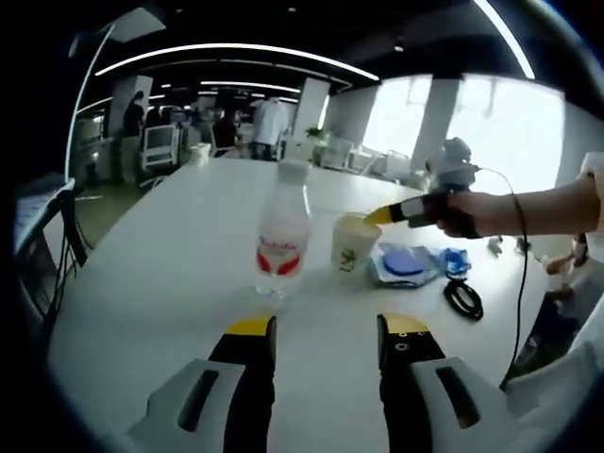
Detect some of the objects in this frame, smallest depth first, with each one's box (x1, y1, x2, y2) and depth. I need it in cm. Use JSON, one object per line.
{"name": "clear plastic bottle", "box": [256, 159, 310, 299], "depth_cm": 18.0}
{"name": "white paper cup", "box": [331, 214, 381, 272], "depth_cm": 26.6}
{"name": "blue wipes packet", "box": [368, 243, 445, 289], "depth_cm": 36.8}
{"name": "white paper cup", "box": [189, 143, 210, 166], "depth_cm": 70.3}
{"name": "white chair", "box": [199, 122, 237, 157], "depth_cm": 204.1}
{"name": "white chair", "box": [382, 150, 411, 184], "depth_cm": 225.5}
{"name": "white chair", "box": [348, 146, 378, 174], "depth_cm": 312.6}
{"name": "white chair", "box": [321, 138, 354, 170], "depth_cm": 321.7}
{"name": "green potted plant", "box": [306, 126, 328, 165], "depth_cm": 328.7}

